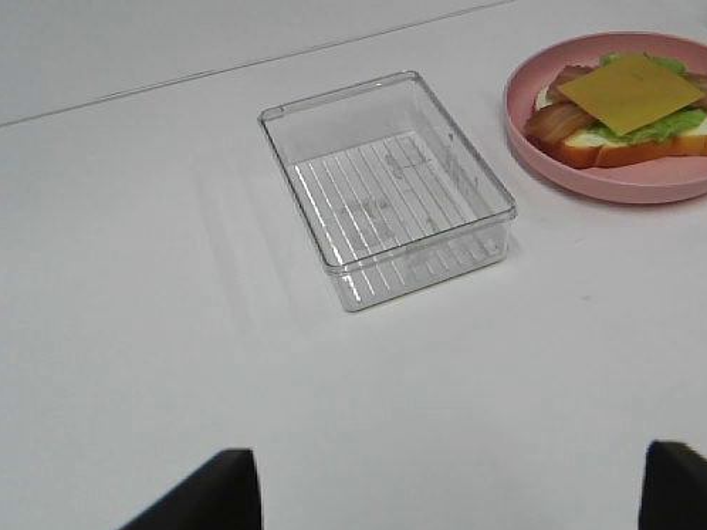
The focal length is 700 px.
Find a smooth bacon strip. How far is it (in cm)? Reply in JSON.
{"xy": [552, 124], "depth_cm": 55.2}
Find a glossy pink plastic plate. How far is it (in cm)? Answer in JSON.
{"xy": [659, 181], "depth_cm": 53.9}
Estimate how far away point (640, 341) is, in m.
0.446
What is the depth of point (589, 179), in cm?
51.4
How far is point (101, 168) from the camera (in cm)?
58.1
